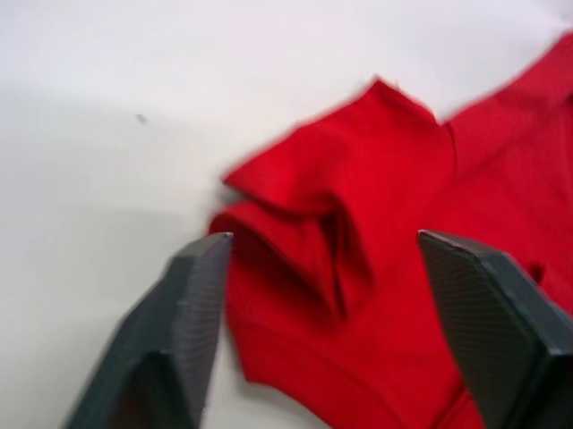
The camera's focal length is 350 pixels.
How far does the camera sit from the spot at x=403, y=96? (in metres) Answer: 0.203
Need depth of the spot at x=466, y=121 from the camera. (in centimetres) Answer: 21.7
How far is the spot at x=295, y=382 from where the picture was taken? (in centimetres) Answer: 12.2
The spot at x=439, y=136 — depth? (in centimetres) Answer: 20.0
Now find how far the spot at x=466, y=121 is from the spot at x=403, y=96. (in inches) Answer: 1.8
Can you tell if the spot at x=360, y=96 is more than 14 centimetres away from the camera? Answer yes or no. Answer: yes
